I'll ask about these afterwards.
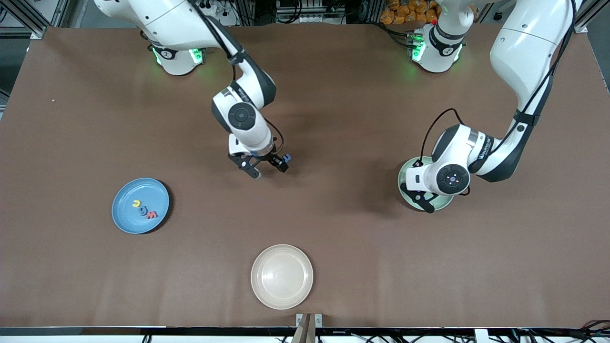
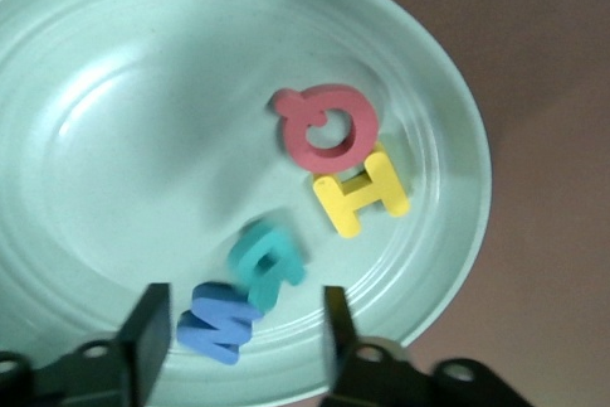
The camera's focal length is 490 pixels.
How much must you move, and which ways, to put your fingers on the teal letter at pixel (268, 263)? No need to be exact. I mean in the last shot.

That's 0 inches to the right, 0 inches up and 1 inch forward.

